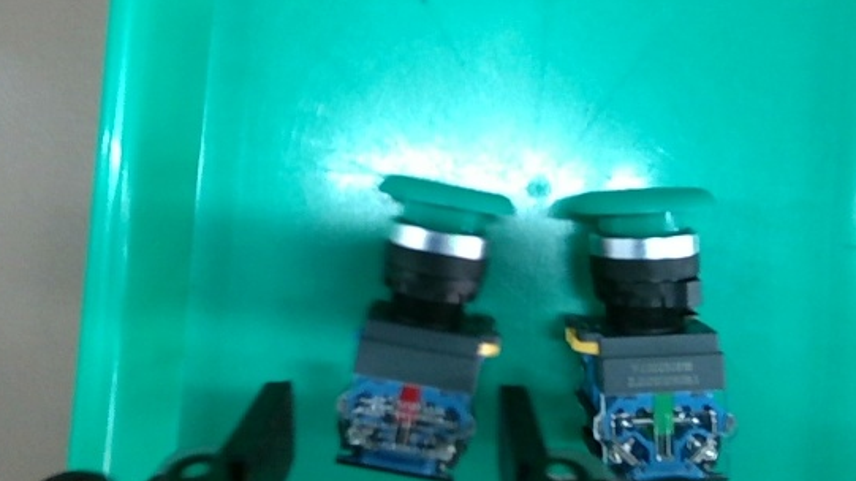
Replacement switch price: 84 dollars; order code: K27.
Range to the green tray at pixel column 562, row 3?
Roughly 19.3 cm from the viewpoint.
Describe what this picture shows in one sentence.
Two green mushroom-head push buttons with black collars and grey and blue contact blocks lie in a shiny green tray, with dark gripper fingers at the bottom edge.
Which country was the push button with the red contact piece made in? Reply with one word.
Unknown
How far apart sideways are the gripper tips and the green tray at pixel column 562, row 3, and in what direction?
Probably 5.0 cm to the right.
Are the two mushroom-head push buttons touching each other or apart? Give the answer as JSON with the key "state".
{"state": "apart"}
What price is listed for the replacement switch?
84 dollars
